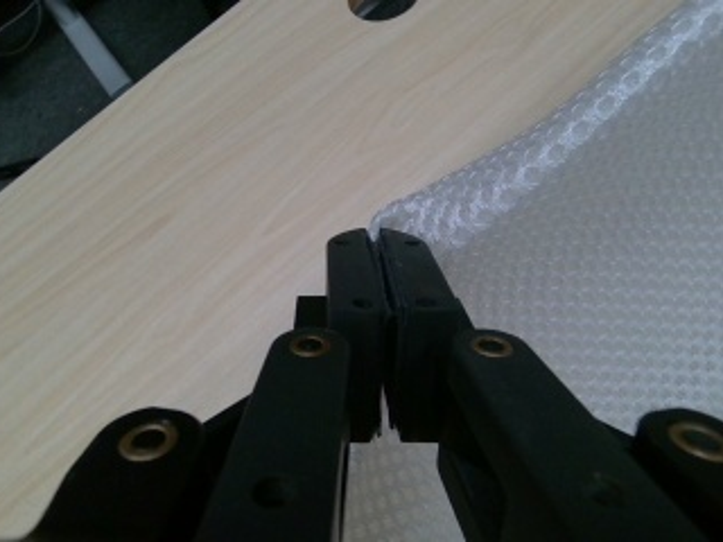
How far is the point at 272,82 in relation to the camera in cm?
32.4

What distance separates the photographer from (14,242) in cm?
31.3

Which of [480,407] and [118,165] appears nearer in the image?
[480,407]

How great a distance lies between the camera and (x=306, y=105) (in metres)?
0.312

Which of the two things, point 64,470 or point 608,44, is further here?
point 608,44

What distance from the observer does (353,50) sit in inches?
12.65

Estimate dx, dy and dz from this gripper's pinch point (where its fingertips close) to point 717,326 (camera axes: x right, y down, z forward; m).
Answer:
(0.127, 0.018, 0.075)

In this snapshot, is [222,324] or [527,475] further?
[222,324]

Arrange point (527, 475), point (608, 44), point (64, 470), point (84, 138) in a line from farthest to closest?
point (84, 138), point (608, 44), point (64, 470), point (527, 475)

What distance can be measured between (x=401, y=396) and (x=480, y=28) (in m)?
0.295

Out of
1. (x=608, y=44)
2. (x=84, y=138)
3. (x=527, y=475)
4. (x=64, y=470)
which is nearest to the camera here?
(x=527, y=475)

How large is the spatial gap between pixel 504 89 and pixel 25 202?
32.1cm

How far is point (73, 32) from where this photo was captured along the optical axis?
1323mm

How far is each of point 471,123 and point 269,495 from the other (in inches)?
10.59

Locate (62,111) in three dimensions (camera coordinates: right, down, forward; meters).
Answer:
(-0.812, -0.432, 1.285)

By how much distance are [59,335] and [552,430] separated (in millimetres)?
301

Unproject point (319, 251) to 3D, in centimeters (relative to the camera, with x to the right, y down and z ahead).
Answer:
(-2.3, -1.1, 27.2)

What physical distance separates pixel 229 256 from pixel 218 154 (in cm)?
7.4

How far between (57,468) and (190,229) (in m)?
0.149

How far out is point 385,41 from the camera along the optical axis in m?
0.320

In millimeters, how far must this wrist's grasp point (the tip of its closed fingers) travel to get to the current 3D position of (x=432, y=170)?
180

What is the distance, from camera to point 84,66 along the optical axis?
1.330 metres

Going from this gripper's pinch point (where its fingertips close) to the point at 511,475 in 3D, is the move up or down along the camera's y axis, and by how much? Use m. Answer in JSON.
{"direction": "down", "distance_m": 0.021}

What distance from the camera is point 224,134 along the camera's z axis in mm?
314

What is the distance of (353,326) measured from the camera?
0.082 meters

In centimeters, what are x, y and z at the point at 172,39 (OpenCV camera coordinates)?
(-50.5, -61.9, 128.3)

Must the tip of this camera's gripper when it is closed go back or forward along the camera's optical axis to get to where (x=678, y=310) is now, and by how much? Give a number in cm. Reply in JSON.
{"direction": "forward", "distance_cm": 7.2}
